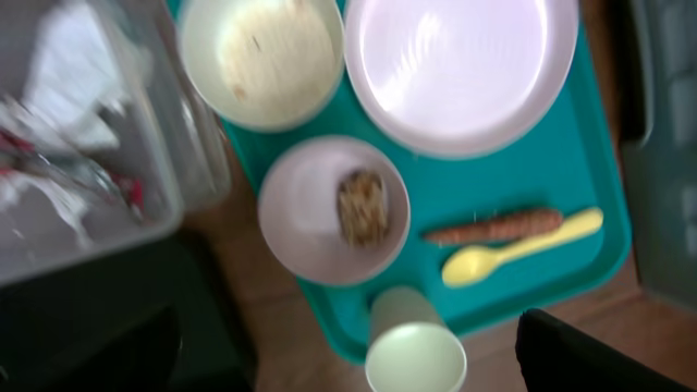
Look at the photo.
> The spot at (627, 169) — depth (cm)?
31.9 centimetres
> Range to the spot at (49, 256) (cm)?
33.0 centimetres
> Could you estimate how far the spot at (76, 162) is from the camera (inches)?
11.0 inches
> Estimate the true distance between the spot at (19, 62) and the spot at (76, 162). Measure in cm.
10.5 centimetres
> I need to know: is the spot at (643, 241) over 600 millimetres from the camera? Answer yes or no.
No
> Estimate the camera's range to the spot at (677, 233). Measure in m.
0.293 metres
